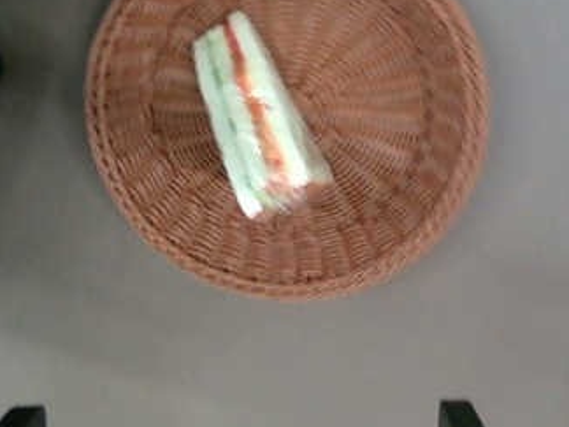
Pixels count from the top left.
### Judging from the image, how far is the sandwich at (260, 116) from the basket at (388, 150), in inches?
~5in

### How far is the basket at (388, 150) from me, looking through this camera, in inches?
~21in

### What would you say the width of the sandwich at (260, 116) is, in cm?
~6cm

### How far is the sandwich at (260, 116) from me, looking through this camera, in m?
~0.45m

